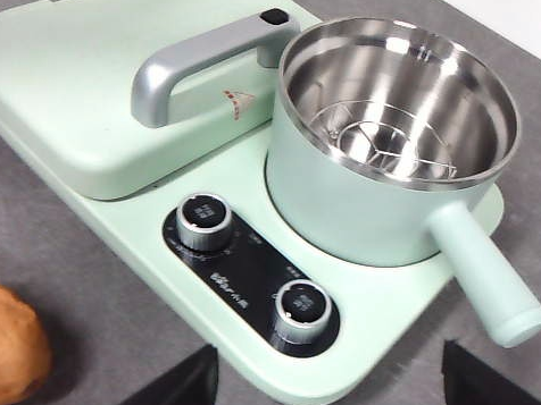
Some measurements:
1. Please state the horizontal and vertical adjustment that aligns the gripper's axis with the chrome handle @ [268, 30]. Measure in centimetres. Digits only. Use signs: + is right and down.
[-4, -8]
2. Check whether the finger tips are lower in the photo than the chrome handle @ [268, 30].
yes
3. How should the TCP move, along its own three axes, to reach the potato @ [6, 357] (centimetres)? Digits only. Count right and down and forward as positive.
[-17, 9, 13]
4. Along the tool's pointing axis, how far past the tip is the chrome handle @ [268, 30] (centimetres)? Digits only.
28
